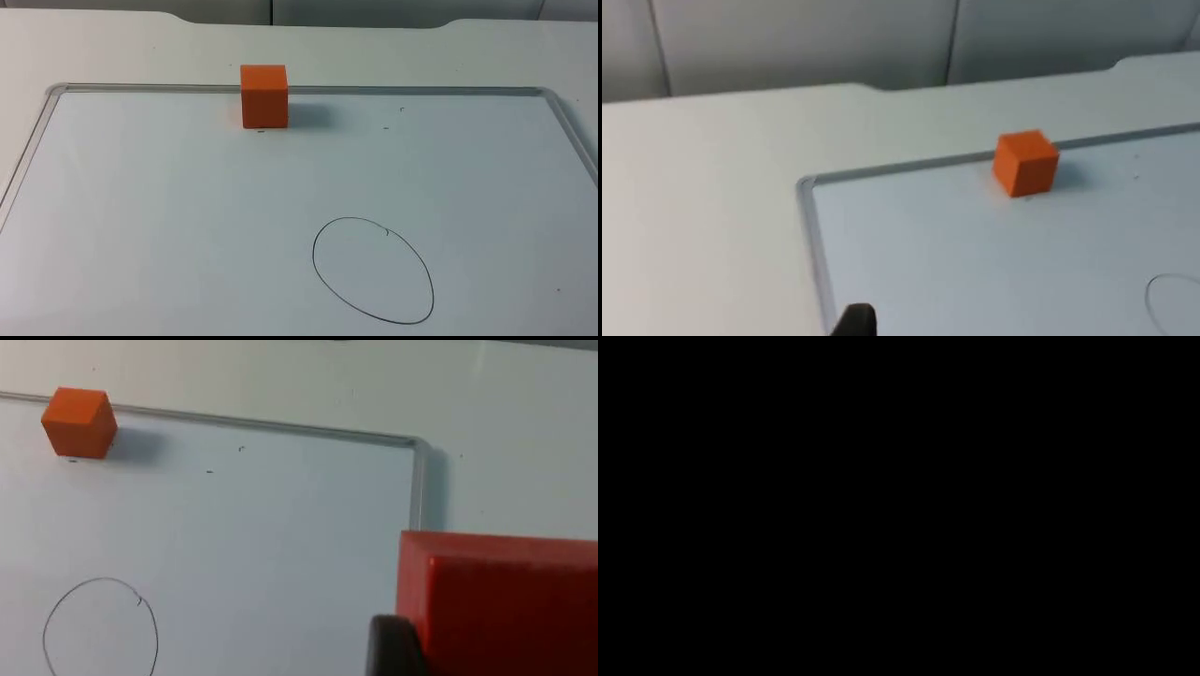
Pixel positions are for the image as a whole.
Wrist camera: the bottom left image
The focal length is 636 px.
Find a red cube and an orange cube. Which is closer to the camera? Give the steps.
Red cube: pixel (520, 610), depth ≈ 10.5 cm
Orange cube: pixel (78, 424), depth ≈ 60.8 cm
Depths: 10.5 < 60.8
Closer to the camera: red cube
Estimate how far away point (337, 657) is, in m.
0.52
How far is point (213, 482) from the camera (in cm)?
62.7
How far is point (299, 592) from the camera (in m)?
0.55
